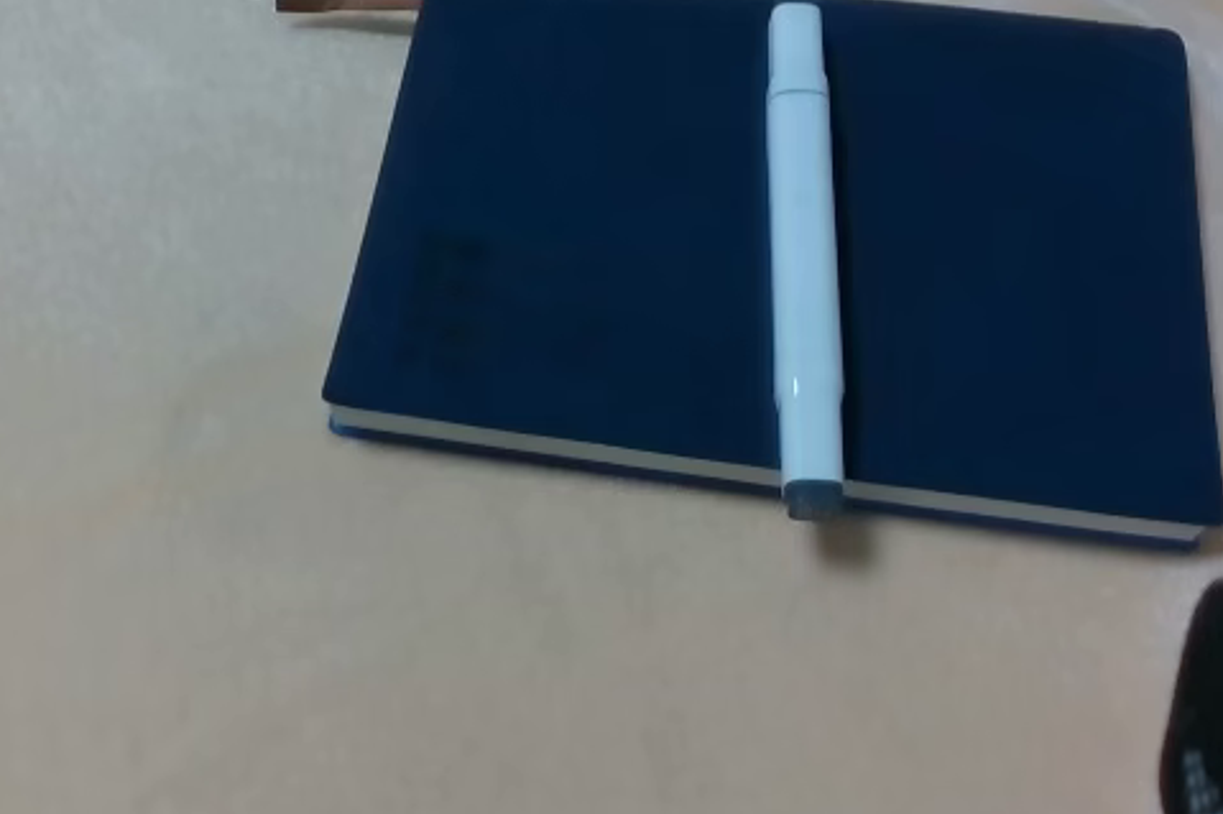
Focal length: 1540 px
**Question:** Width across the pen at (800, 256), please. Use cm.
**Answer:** 1.6 centimetres

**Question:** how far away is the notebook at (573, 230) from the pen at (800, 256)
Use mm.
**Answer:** 57 millimetres

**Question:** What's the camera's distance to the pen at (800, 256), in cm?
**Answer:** 37.5 centimetres

